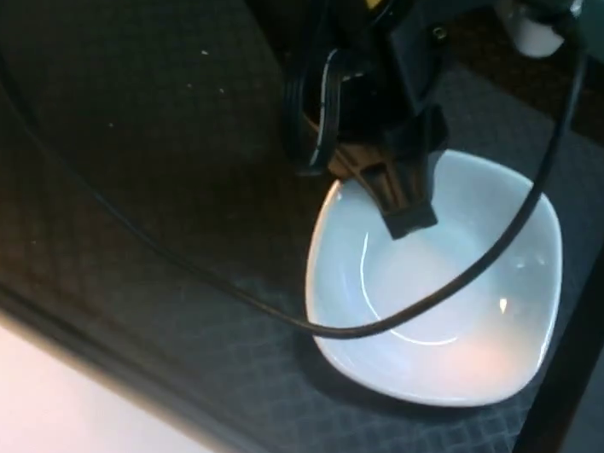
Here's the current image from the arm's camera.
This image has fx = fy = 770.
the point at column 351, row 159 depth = 0.345 m
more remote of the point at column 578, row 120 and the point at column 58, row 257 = the point at column 578, row 120
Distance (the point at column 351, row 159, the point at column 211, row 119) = 0.118 m
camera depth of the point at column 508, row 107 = 0.467 m
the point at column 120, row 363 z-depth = 0.384 m
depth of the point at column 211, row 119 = 0.434 m
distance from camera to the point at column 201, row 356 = 0.390 m
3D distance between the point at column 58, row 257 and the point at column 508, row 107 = 0.270 m
